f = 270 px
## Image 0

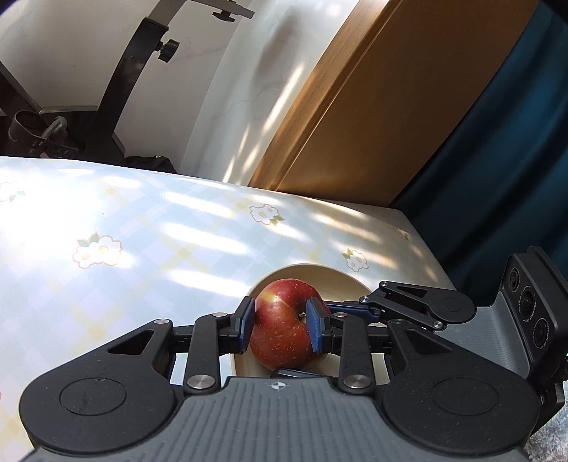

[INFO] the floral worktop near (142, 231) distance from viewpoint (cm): 22.1
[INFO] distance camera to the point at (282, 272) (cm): 23.3
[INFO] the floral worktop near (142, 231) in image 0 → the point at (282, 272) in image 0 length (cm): 13.4
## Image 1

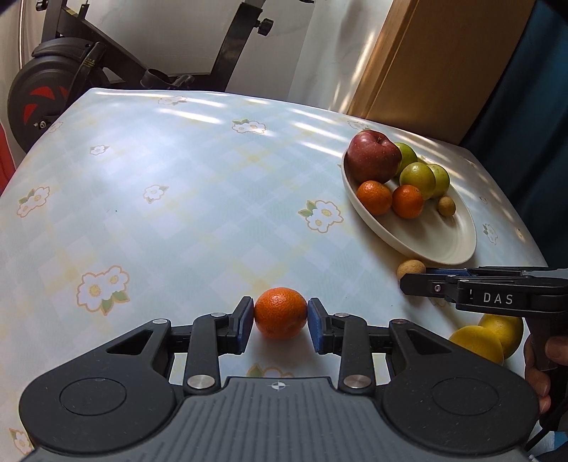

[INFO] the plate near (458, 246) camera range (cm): 26.9
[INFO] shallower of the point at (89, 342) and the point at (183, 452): point at (183, 452)
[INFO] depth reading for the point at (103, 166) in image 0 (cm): 24.7
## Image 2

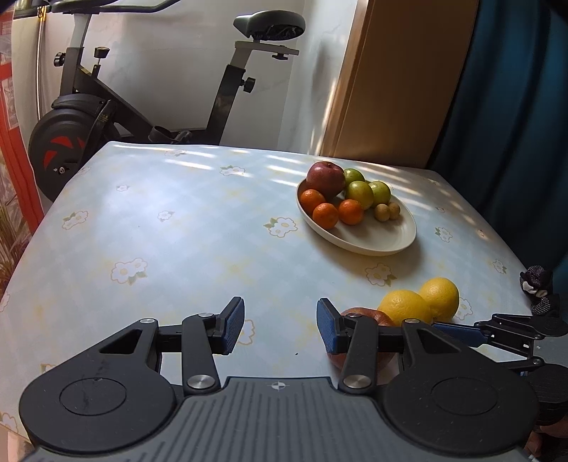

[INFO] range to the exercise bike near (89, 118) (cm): 66.2
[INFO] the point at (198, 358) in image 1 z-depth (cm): 7.1
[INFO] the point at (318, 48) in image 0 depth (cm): 32.8
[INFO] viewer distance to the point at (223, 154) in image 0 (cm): 61.6
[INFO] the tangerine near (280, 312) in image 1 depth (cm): 14.1
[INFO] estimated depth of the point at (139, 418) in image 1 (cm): 4.2
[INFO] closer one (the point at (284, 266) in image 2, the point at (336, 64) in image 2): point at (284, 266) in image 2
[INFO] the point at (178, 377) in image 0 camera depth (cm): 15.0
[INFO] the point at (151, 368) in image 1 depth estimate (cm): 6.0
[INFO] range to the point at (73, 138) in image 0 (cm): 45.1
